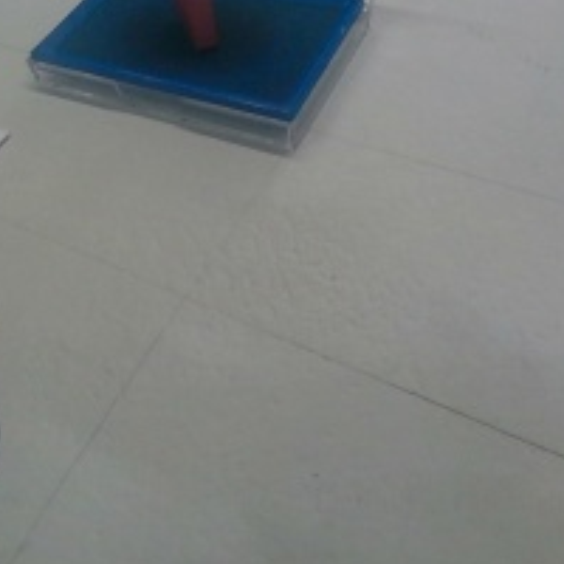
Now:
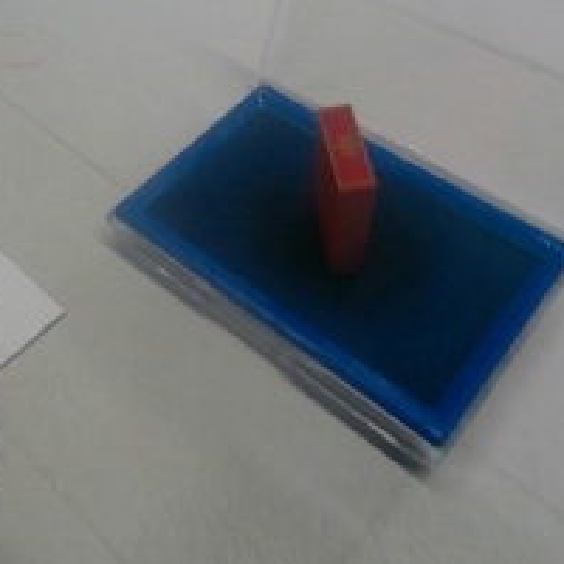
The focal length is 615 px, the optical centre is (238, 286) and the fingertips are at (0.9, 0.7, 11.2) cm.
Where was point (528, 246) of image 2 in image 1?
[330, 2]
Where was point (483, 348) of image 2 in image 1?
[311, 63]
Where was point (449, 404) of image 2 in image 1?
[293, 96]
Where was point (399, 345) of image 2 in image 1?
[253, 76]
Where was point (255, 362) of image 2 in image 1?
[158, 126]
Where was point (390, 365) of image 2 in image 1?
[249, 87]
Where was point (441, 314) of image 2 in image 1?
[279, 53]
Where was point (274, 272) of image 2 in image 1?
[158, 60]
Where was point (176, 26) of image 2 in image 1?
out of view
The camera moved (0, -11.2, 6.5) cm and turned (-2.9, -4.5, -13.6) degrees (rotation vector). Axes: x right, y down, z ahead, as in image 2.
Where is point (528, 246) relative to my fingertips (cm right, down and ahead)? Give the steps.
Match in image 1: (330, 2)
Lens distortion: small
Corrected for the turn = (330, 2) rotated by (2.9, 4.5, 13.6) degrees = (454, -5)
Parallax in y = -5 − 246 = -251 px
Pixels from centre = -5 − 286 = -291 px
Depth = (focal length × move down − pixels from centre × move ahead) ÷ parallax = (615 × (-11.2) − (-291) × 6.5) ÷ (-251) = (-6888 − (-1891.5)) ÷ (-251) = -4996.5 ÷ (-251) = 19.9 cm
Right of the camera = (x − centre x) × depth ÷ focal length = (528 − 238) × 19.9 ÷ 615 = 9.4 cm
Down from the camera = (y − centre y) × depth ÷ focal length = (246 − 286) × 19.9 ÷ 615 = -1.3 cm
Offset = (right, down, depth) − fingertips = (9.4, -1.3, 19.9) − (0.9, 0.7, 11.2) = (8.5, -2.0, 8.7) cm
Between the fingers? no
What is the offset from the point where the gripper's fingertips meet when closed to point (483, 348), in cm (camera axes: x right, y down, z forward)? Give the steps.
Match in image 1: (311, 63)
Lens distortion: small
Corrected for the turn = (311, 63) rotated by (2.9, 4.5, 13.6) degrees = (418, 54)
Parallax in y = 54 − 348 = -294 px
Pixels from centre = 54 − 286 = -232 px
Depth = (focal length × move down − pixels from centre × move ahead) ÷ parallax = (615 × (-11.2) − (-232) × 6.5) ÷ (-294) = (-6888 − (-1508)) ÷ (-294) = -5380 ÷ (-294) = 18.3 cm
Right of the camera = (x − centre x) × depth ÷ focal length = (483 − 238) × 18.3 ÷ 615 = 7.3 cm
Down from the camera = (y − centre y) × depth ÷ focal length = (348 − 286) × 18.3 ÷ 615 = 1.8 cm
Offset = (right, down, depth) − fingertips = (7.3, 1.8, 18.3) − (0.9, 0.7, 11.2) = (6.4, 1.1, 7.1) cm
Between the fingers? no
